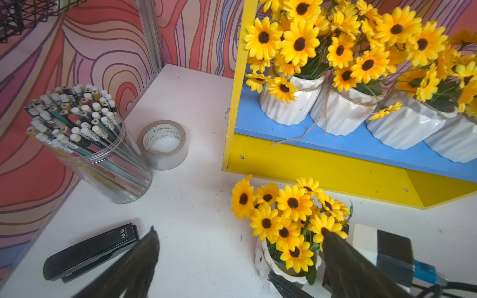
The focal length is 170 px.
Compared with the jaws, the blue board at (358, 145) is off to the right.
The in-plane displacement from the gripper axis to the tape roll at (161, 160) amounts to 15.7 cm to the left and 8.7 cm down.
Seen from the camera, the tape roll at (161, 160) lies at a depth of 33.5 cm.
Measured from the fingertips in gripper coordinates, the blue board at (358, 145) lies 20.9 cm to the right, 4.2 cm down and 20.0 cm forward.
